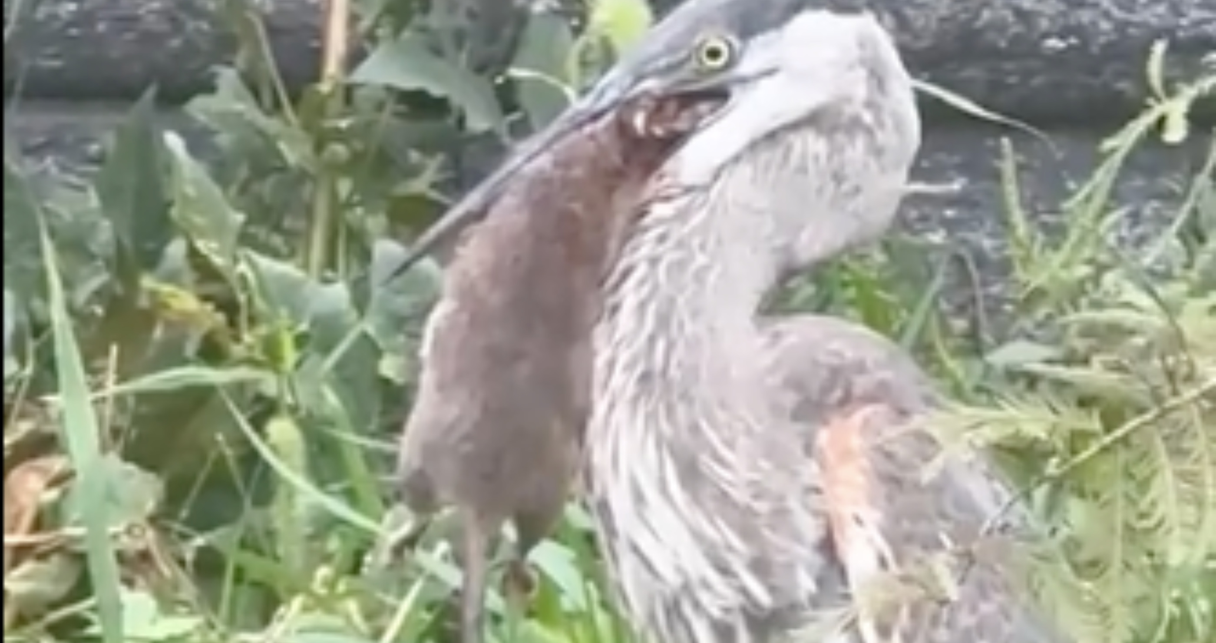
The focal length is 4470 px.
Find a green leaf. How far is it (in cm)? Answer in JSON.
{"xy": [135, 189], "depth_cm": 182.9}
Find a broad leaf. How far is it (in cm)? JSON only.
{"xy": [431, 79], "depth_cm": 191.7}
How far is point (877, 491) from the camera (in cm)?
159.9
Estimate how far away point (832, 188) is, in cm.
163.2
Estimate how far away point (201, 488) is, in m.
1.898
